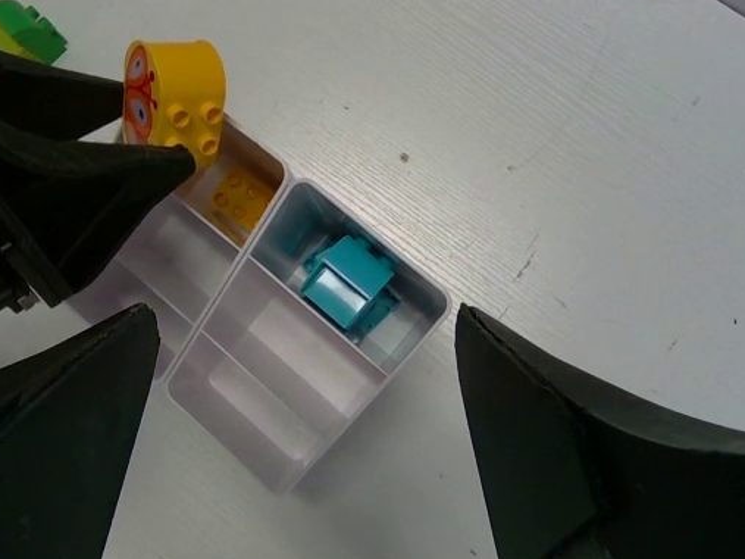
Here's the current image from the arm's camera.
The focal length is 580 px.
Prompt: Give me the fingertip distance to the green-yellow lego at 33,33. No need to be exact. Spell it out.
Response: thirty-eight centimetres

